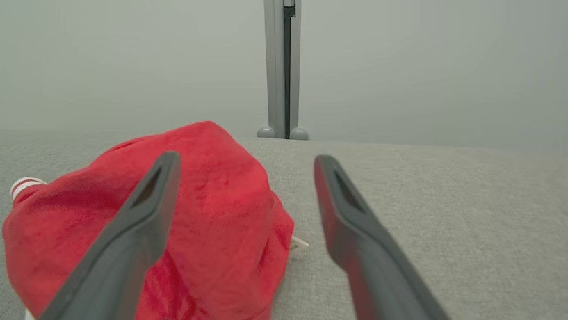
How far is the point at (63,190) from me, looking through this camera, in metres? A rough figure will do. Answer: 0.16
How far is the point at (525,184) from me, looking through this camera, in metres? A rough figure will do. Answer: 0.34
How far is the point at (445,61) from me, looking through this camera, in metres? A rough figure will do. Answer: 0.62
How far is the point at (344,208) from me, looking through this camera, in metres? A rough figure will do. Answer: 0.09
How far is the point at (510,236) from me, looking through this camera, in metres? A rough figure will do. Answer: 0.28
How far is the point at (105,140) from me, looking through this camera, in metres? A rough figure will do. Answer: 0.43
